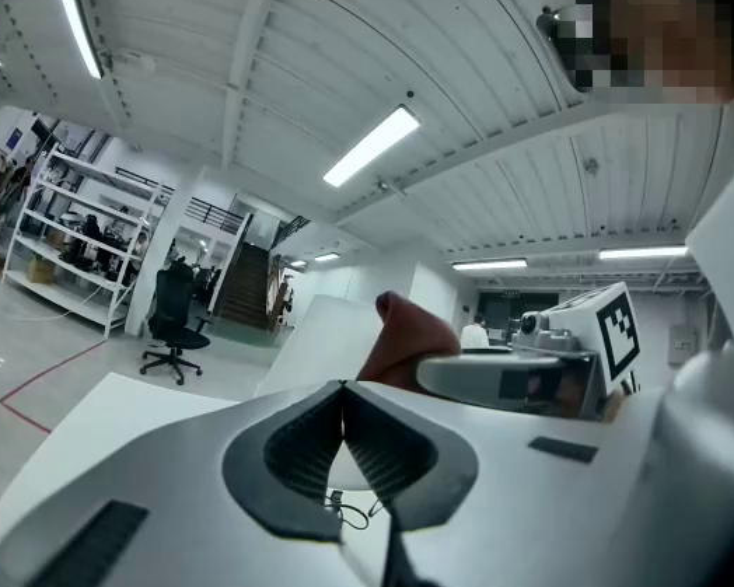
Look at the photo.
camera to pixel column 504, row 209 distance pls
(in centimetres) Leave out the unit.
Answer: 230.5
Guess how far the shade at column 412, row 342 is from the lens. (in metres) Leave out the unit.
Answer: 0.142
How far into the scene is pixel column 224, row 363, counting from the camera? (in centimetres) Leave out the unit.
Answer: 234.7
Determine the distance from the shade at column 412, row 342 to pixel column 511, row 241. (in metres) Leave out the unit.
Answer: 3.590
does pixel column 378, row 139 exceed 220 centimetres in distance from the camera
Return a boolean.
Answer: false
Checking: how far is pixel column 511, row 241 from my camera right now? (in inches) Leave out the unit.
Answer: 113.6
